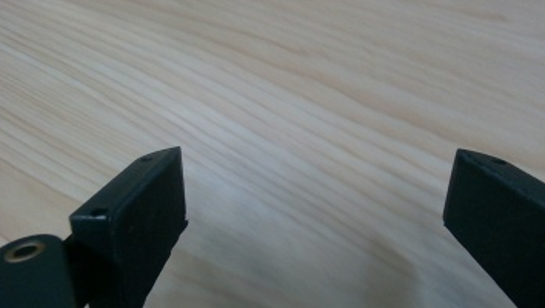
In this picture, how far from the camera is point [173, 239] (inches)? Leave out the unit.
3.3

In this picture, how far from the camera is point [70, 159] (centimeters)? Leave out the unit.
13.2

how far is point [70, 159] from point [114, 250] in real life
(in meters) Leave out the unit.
0.088

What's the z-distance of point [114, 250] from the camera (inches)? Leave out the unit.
2.4

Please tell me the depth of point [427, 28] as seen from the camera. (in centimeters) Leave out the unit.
18.8

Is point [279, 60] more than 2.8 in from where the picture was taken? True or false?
true

